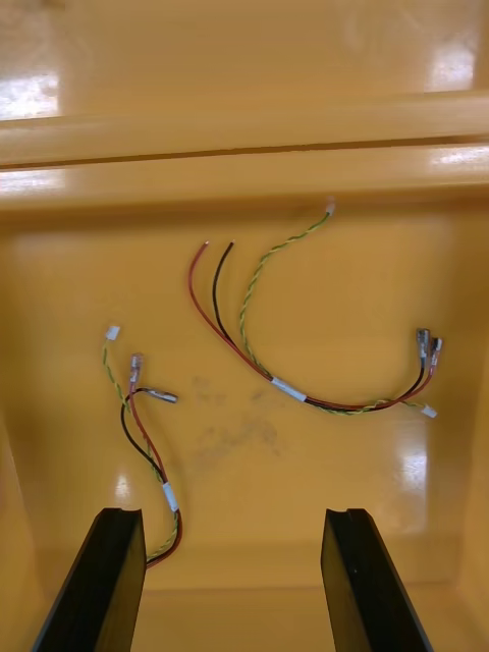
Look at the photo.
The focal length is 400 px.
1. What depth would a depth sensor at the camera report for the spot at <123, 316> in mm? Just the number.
232
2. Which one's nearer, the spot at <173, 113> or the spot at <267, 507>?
spot at <173, 113>
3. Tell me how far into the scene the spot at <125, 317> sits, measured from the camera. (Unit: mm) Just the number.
232
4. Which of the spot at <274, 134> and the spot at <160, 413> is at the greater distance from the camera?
spot at <160, 413>
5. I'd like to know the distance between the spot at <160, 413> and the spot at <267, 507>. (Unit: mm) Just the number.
99
